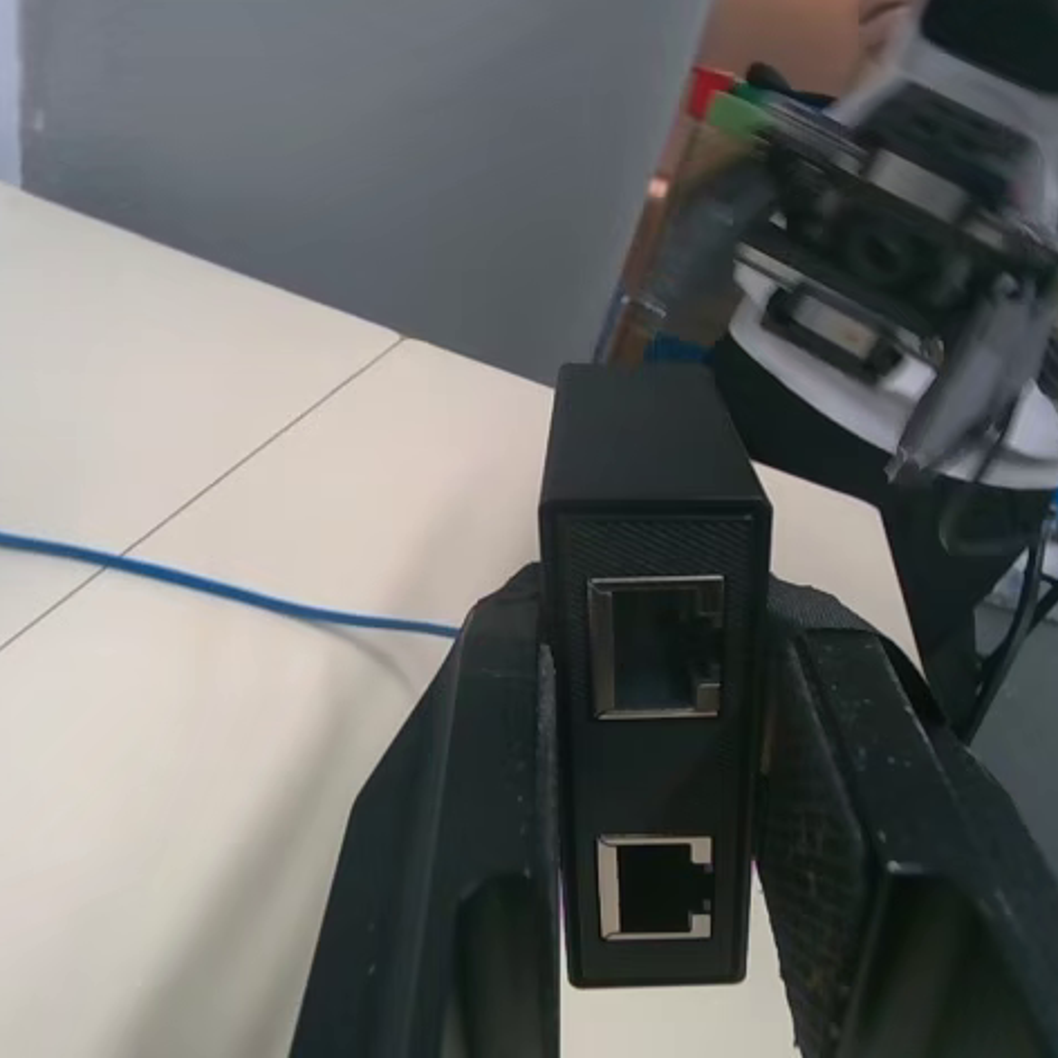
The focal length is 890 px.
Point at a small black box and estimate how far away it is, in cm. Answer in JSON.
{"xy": [653, 498], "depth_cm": 7.7}
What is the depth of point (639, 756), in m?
0.080
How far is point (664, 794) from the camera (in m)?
0.082
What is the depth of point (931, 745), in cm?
6.4
